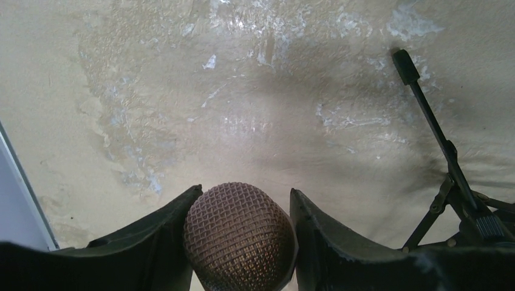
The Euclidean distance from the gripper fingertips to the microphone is 5cm.
